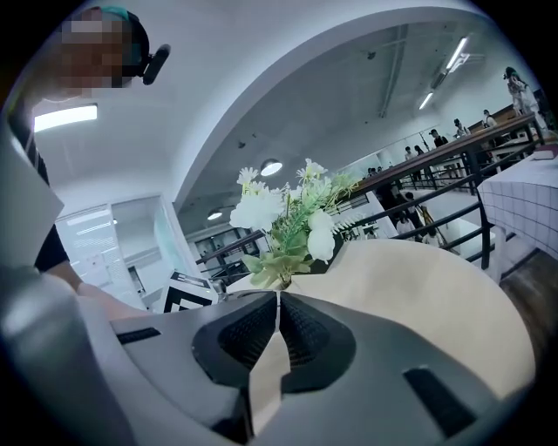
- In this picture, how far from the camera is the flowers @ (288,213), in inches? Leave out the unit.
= 6.5
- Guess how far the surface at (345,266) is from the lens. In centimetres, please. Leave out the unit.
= 39.4
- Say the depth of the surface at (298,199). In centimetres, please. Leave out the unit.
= 16.8
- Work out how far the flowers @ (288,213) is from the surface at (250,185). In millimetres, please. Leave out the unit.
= 88
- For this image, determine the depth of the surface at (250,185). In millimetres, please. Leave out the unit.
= 209
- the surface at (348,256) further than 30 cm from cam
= Yes.
